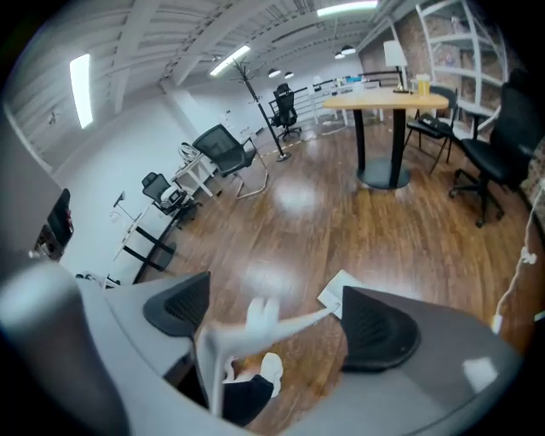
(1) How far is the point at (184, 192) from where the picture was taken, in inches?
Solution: 76.8 inches.
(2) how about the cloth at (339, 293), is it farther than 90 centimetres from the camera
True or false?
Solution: False.
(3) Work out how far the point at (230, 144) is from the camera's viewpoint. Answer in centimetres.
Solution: 127.3 centimetres.
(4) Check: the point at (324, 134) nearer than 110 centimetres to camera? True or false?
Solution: False.
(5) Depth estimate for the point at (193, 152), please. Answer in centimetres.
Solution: 203.0 centimetres.
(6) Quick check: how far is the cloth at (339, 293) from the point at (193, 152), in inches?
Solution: 111.9 inches.
